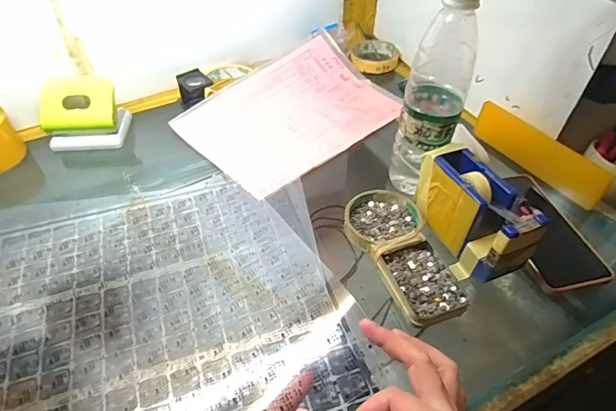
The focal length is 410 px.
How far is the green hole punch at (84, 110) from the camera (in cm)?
57.1
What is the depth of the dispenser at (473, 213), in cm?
42.0
